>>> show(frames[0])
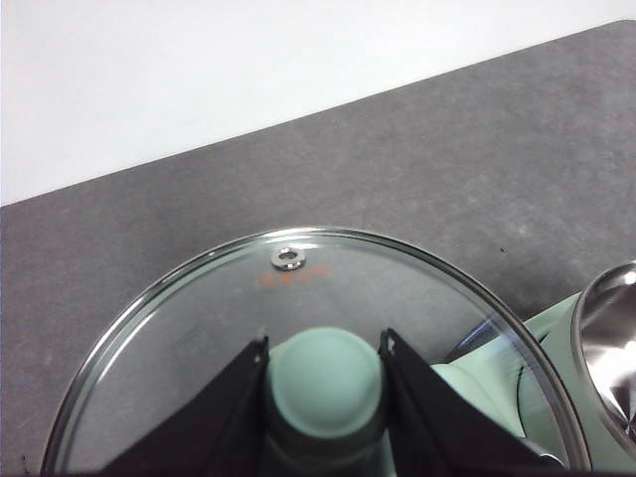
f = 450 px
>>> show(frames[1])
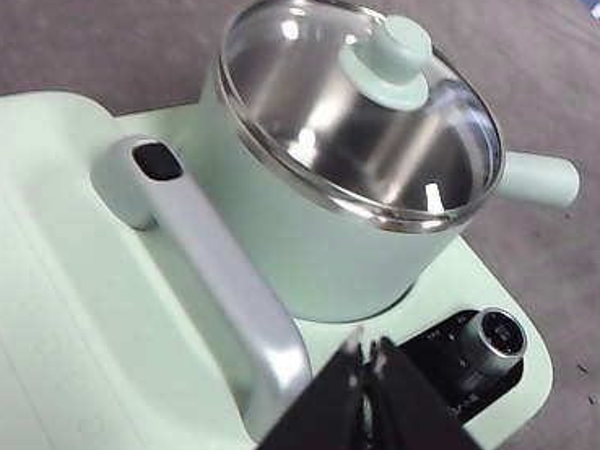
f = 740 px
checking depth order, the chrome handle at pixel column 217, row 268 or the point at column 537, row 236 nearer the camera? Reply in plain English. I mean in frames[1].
Looking at the chrome handle at pixel column 217, row 268 and the point at column 537, row 236, the camera sits closer to the chrome handle at pixel column 217, row 268.

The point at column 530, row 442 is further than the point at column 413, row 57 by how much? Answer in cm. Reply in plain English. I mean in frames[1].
The extra depth of the point at column 530, row 442 over the point at column 413, row 57 is 11.5 cm.

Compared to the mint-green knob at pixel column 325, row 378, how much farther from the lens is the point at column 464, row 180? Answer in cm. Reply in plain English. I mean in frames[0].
The point at column 464, row 180 is more remote from the camera than the mint-green knob at pixel column 325, row 378 by 43.0 cm.

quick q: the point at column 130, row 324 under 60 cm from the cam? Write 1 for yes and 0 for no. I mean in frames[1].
1

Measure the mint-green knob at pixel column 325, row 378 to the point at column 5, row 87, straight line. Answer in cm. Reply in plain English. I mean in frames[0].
The point at column 5, row 87 lies at a distance from the mint-green knob at pixel column 325, row 378 of about 44.4 cm.

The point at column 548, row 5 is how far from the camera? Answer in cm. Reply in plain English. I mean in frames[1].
The z-distance from the camera to the point at column 548, row 5 is 90.1 cm.

